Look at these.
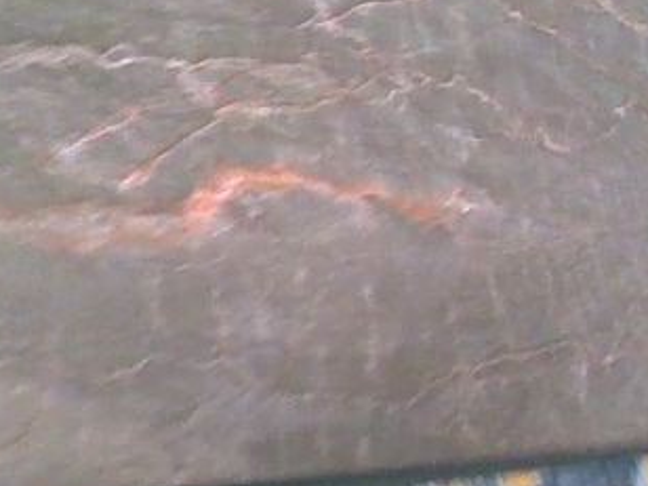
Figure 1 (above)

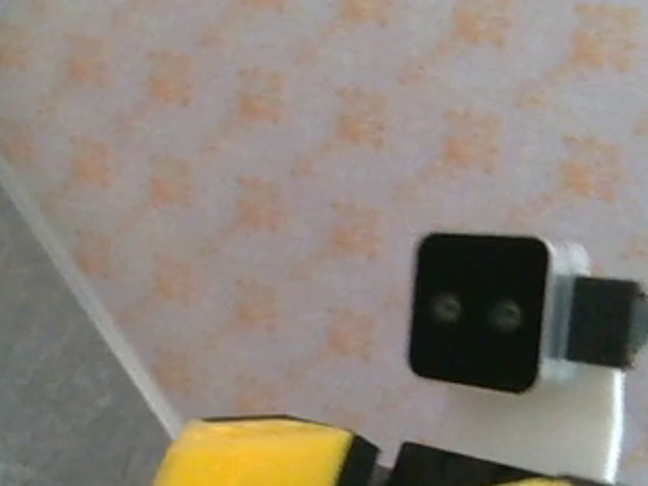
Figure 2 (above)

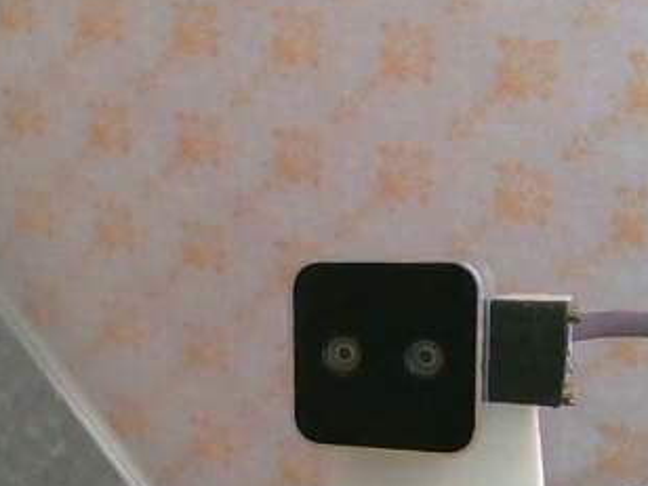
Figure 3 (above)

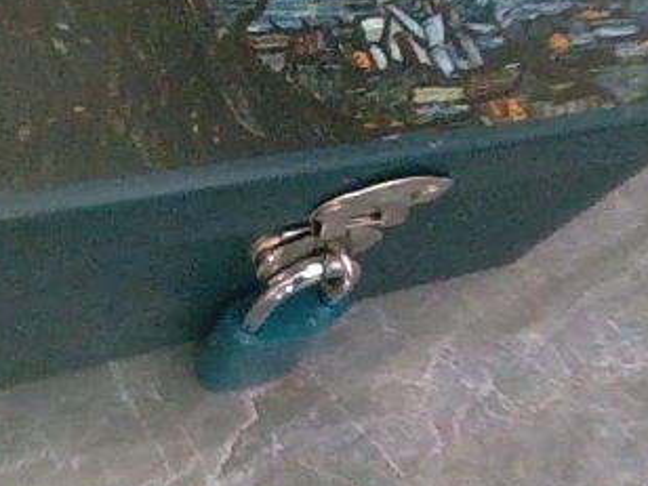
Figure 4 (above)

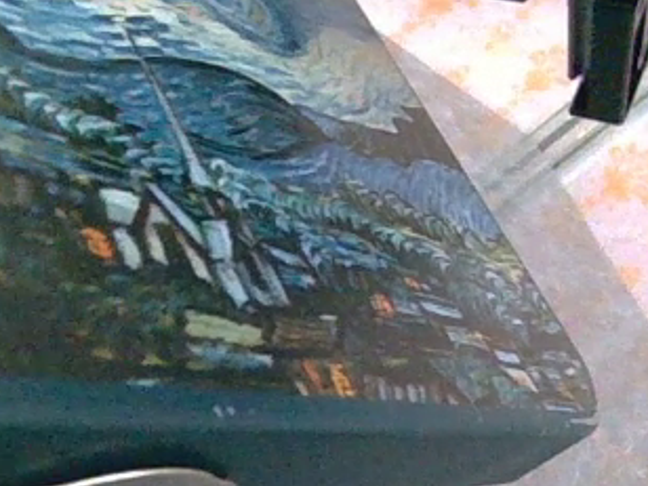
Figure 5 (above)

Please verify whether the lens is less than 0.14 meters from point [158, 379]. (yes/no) Yes
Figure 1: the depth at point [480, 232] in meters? Approximately 0.236 meters.
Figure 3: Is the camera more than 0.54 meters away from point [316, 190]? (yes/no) Yes
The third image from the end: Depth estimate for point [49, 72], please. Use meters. About 0.789 meters.
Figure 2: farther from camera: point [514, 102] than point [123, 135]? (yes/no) No
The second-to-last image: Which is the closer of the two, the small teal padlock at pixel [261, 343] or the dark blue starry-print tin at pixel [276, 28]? The dark blue starry-print tin sits closer.
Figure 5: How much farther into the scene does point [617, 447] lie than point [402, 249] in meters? About 0.247 meters further away.
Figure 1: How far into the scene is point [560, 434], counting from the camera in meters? It's 0.232 meters away.
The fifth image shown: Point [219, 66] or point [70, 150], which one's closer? Going with point [70, 150].
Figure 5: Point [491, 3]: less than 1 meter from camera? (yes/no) Yes
